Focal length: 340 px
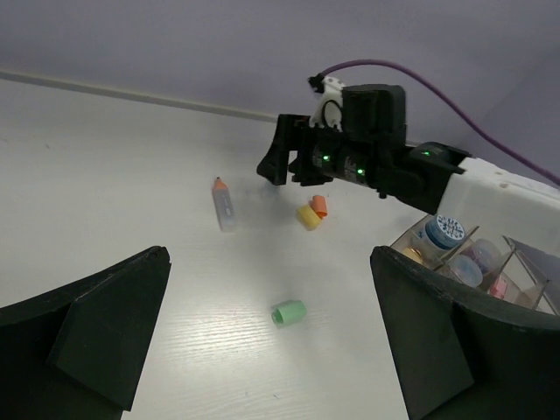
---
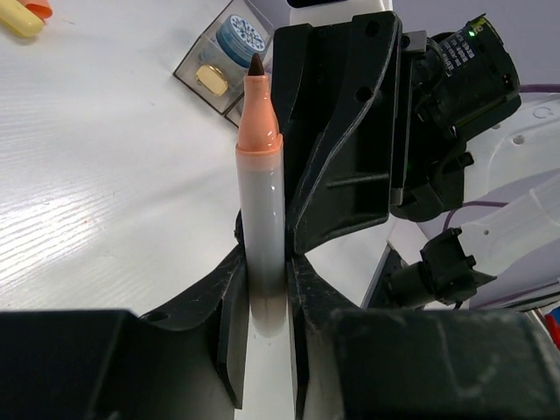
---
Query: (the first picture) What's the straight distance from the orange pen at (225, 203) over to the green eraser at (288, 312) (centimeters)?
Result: about 19.0 centimeters
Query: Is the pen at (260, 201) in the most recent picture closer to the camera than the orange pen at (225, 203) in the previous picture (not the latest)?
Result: yep
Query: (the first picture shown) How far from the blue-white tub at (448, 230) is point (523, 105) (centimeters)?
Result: about 47.3 centimeters
